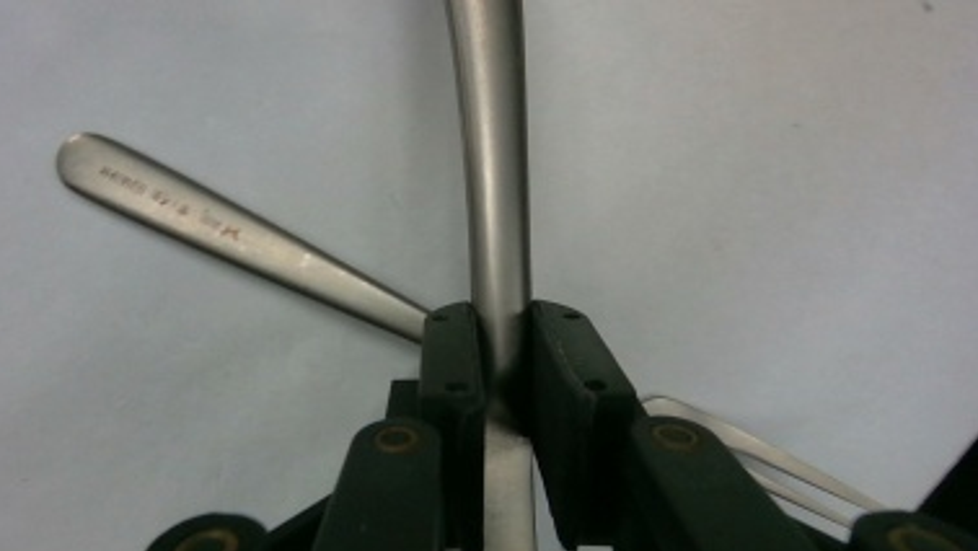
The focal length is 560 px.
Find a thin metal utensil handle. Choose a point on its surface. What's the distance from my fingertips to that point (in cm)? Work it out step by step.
Where the fingertips would meet: pixel (503, 348), depth ~ 11.4 cm
Thin metal utensil handle: pixel (107, 172), depth ~ 11.4 cm
Forward = object depth - fingertip depth = 11.4 - 11.4 = 0.0 cm
Right of the fingertips ~ -8.1 cm
Down from the fingertips ~ -3.6 cm
Total distance = sqrt(forward**2 + right**2 + down**2) = sqrt(0.0**2 + (-8.1)**2 + (-3.6)**2) = 8.9 cm
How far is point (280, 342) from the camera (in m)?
0.12
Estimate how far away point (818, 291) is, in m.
0.14
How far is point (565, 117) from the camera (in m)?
0.13
